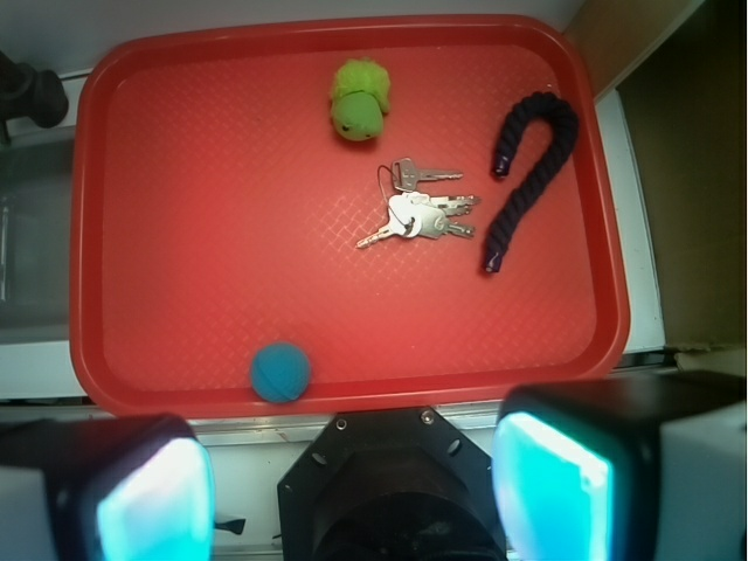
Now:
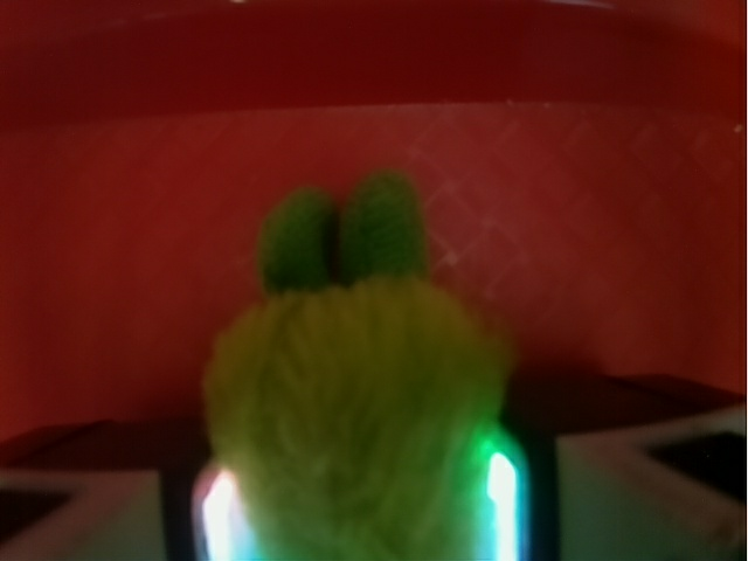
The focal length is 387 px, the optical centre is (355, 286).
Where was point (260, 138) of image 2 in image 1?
[333, 54]
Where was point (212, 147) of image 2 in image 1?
[323, 56]
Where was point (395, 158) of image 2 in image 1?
[359, 57]
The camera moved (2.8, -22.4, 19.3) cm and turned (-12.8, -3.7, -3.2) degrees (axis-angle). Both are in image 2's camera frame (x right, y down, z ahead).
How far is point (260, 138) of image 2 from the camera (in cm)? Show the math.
Same point in image 1: (333, 54)
Lens distortion: small
With the camera's turn undone = (333, 54) rotated by (12.8, 3.7, 3.2) degrees = (374, -84)
Disparity in y = -84 - 138 = -222 px
Pixels from centre = -84 - 286 = -370 px
Depth = (focal length * move down - pixels from centre * move ahead) / disparity = (387 * (-22.4) - (-370) * 19.3) / (-222) = (-8668.8 - (-7141)) / (-222) = -1527.8 / (-222) = 6.9 cm
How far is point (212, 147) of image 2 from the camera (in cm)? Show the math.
Same point in image 1: (323, 56)
Lens distortion: small
With the camera's turn undone = (323, 56) rotated by (12.8, 3.7, 3.2) degrees = (363, -82)
Disparity in y = -82 - 147 = -229 px
Pixels from centre = -82 - 286 = -368 px
Depth = (focal length * move down - pixels from centre * move ahead) / disparity = (387 * (-22.4) - (-368) * 19.3) / (-229) = (-8668.8 - (-7102.4)) / (-229) = -1566.4 / (-229) = 6.8 cm
